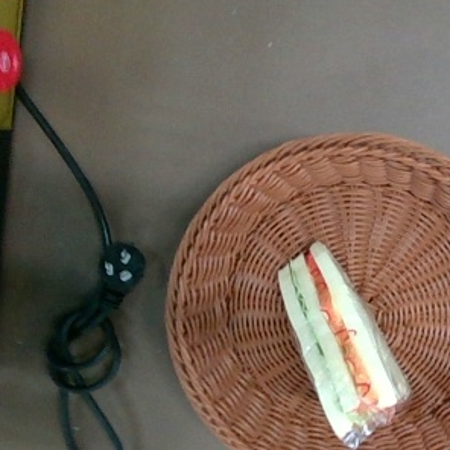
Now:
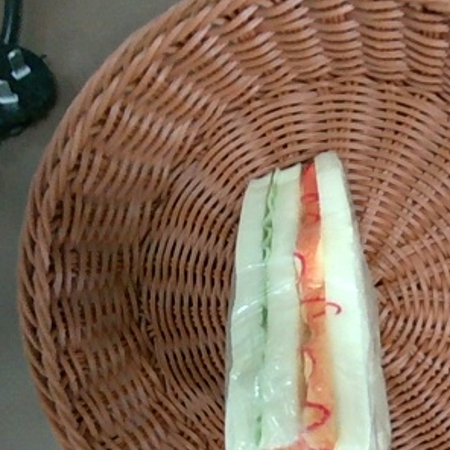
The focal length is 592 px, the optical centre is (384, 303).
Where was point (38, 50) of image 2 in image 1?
[127, 239]
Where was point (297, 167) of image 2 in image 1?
[301, 256]
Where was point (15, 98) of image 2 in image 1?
[130, 274]
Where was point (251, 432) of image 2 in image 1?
[337, 407]
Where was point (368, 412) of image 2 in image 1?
[388, 378]
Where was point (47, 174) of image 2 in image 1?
[172, 313]
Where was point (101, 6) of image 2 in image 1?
[150, 200]
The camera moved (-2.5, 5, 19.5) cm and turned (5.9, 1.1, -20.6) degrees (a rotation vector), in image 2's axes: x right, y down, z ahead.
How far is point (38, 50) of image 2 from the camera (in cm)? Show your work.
Same point in image 1: (127, 239)
Lens distortion: small
With the camera's turn undone = (127, 239) rotated by (-5.9, -1.1, 20.6) degrees = (145, 211)
Parallax in y = 211 - 50 = 161 px
Pixels from centre = 211 - 303 = -92 px
Depth = (focal length × move down - pixels from centre × move ahead) / parallax = (592 × 5 - (-92) × 19.5) / 161 = (2960 - (-1794)) / 161 = 4754 / 161 = 29.5 cm
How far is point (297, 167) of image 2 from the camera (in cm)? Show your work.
Same point in image 1: (301, 256)
Lens distortion: small
With the camera's turn undone = (301, 256) rotated by (-5.9, -1.1, 20.6) degrees = (301, 288)
Parallax in y = 288 - 167 = 121 px
Pixels from centre = 288 - 303 = -15 px
Depth = (focal length × move down - pixels from centre × move ahead) / parallax = (592 × 5 - (-15) × 19.5) / 121 = (2960 - (-292.5)) / 121 = 3252.5 / 121 = 26.9 cm
